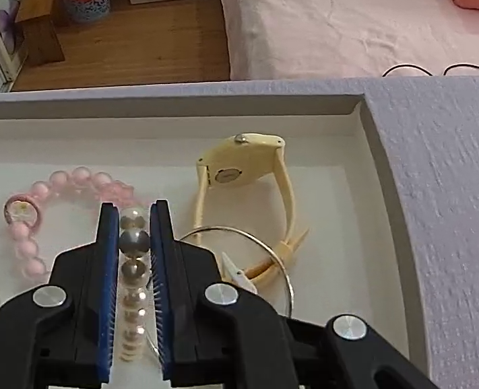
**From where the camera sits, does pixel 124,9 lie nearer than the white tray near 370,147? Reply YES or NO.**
NO

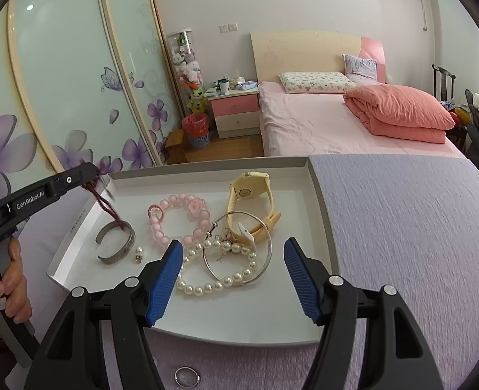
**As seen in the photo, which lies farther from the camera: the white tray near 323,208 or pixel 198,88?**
Pixel 198,88

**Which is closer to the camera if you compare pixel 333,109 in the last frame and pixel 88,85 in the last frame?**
Pixel 88,85 in the last frame

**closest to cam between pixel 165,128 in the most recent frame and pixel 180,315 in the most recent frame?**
Pixel 180,315 in the most recent frame

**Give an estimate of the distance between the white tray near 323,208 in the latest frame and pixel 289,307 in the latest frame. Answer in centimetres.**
About 9.8 centimetres

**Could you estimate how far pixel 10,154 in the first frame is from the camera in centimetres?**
About 24.4 centimetres

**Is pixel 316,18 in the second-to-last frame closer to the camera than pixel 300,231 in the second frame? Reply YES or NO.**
NO

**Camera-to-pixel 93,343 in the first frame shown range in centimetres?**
About 6.8 centimetres

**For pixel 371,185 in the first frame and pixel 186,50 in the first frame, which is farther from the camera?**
Pixel 186,50 in the first frame

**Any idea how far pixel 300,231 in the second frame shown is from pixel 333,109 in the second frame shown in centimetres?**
About 126.5 centimetres

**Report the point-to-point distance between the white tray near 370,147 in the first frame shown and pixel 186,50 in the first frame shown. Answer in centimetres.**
About 142.1 centimetres

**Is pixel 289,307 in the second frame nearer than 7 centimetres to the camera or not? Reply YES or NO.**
NO

